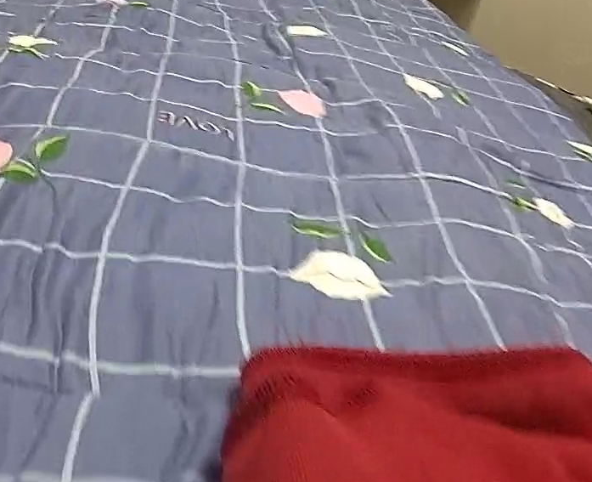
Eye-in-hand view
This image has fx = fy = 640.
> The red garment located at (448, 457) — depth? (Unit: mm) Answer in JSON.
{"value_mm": 207}
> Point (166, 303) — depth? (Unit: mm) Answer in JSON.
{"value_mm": 285}
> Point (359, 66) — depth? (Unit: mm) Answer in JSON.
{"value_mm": 688}
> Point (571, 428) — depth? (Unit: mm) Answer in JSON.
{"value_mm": 236}
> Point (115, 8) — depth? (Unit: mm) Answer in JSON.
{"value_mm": 680}
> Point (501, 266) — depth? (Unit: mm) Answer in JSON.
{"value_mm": 392}
